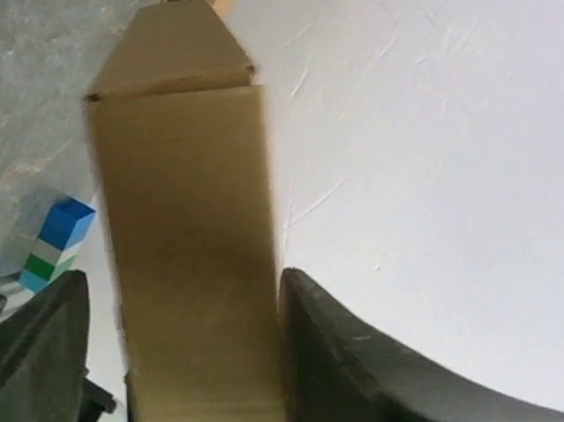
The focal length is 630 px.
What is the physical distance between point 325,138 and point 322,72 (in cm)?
8.6

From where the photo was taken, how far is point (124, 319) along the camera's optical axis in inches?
4.68

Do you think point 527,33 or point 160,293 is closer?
point 160,293

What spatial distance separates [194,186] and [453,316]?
76.7cm

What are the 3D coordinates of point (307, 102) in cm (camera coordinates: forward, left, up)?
(82.3, -3.1, 14.1)

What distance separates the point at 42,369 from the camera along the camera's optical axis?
9.3cm

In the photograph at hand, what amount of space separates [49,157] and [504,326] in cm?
59.5

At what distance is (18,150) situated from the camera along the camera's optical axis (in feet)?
1.55

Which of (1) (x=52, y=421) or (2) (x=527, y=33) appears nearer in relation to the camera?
(1) (x=52, y=421)

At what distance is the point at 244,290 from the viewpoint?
0.12 m

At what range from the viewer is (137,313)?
118 mm

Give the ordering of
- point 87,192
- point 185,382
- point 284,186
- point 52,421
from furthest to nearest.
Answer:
point 284,186, point 87,192, point 185,382, point 52,421

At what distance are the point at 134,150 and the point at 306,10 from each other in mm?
763

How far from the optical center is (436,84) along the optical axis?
2.712 feet

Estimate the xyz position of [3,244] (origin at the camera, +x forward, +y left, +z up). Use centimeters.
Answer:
(54.6, 25.7, -3.1)

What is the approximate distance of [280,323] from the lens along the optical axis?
12.4 cm

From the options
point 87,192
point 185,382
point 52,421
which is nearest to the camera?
point 52,421

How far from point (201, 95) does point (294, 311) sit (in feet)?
0.15

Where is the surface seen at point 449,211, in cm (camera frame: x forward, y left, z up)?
(82.7, -20.7, 0.0)

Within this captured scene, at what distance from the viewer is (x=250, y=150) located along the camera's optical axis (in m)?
0.11

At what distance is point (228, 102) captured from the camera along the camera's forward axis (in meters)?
0.10

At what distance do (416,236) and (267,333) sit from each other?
72.4 centimetres

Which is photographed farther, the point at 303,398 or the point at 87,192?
the point at 87,192
